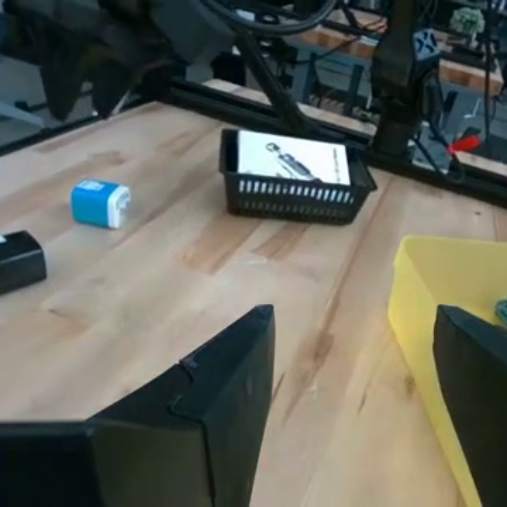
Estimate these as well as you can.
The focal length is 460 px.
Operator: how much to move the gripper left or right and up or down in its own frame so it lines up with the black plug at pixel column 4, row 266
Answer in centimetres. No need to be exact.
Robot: Aligning the claw with the black plug at pixel column 4, row 266 in gripper coordinates takes 22 cm left and 6 cm down.
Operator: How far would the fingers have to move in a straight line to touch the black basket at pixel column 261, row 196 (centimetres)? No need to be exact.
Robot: I'd put it at 35 cm.
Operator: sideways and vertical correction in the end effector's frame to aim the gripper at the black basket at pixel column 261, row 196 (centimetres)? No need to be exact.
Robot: Move the gripper 7 cm left and 5 cm down.
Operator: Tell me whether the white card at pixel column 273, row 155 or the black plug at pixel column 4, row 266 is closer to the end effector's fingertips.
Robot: The black plug is nearer.
